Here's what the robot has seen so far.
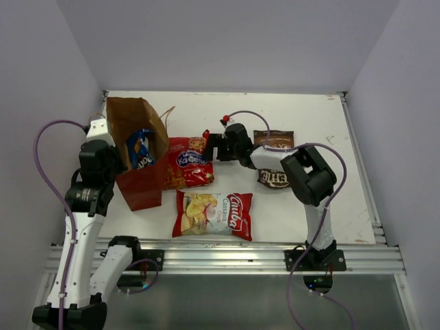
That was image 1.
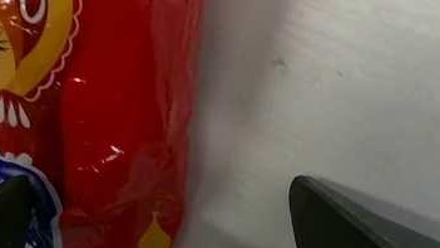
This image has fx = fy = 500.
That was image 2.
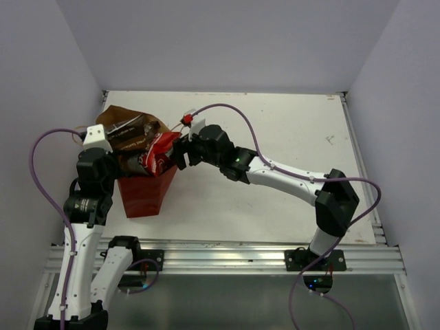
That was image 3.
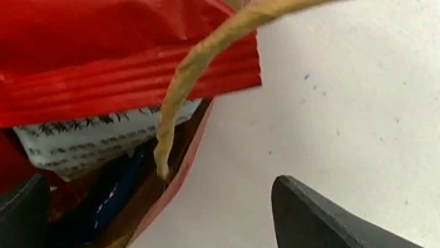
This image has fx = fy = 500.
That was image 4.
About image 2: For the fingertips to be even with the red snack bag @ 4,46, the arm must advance 1.2 cm.
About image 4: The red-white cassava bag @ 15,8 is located 6.7 cm from the end effector's fingertips.
